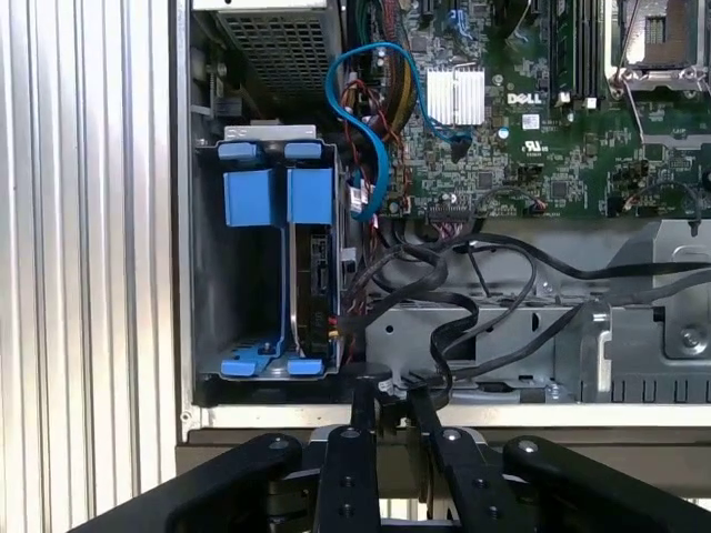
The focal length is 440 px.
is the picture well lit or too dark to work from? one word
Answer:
Well-lit
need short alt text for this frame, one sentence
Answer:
A robot gripper reaches over an open Dell computer chassis with blue drive caddies, loose black cables and a green circuit board.
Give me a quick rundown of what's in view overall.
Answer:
An open computer case seen from above, with blue plastic drive caddies on the left and a green Dell board at the upper right. Black cables run across the grey metal in the middle, and a blue cable loops near the top. A black gripper comes in from the bottom edge, and ribbed silvery-white material sits along the left side.
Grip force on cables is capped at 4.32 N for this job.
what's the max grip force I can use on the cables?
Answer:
4.32 N
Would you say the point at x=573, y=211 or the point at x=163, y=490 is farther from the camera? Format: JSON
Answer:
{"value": "point at x=573, y=211"}
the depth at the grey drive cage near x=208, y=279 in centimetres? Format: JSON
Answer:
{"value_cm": 24}
